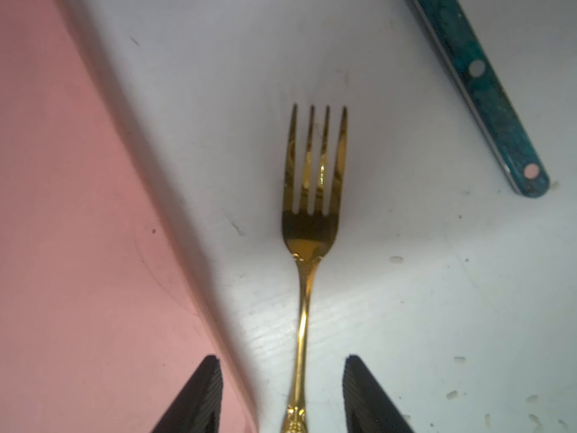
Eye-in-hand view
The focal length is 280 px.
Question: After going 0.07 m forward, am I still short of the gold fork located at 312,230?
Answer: No

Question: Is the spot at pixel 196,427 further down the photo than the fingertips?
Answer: Yes

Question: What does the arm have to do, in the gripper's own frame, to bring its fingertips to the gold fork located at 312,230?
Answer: Right: 1.4 cm, up: 2.1 cm, forward: 5.2 cm

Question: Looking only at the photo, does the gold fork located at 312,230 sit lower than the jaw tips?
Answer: No

